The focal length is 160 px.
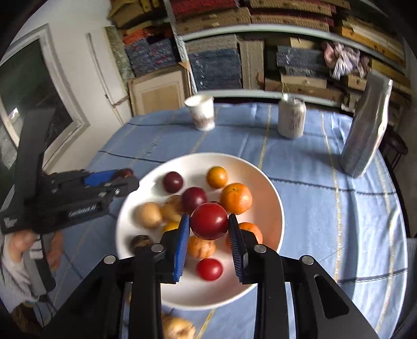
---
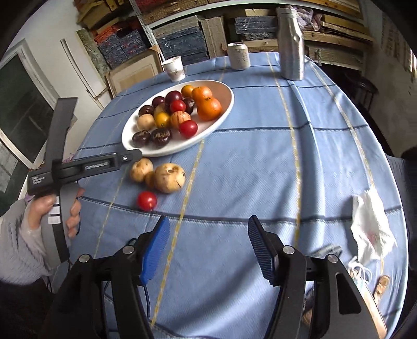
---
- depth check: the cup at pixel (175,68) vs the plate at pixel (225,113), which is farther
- the cup
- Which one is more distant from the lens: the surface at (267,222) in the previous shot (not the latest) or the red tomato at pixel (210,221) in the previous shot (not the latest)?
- the surface at (267,222) in the previous shot (not the latest)
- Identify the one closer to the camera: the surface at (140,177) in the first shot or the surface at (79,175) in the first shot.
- the surface at (79,175) in the first shot
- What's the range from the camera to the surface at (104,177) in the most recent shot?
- 12.3 in
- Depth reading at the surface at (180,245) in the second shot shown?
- 7.6 in
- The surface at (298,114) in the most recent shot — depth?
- 10.0 in
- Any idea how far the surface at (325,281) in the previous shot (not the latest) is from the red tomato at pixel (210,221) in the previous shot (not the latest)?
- 3.3 in
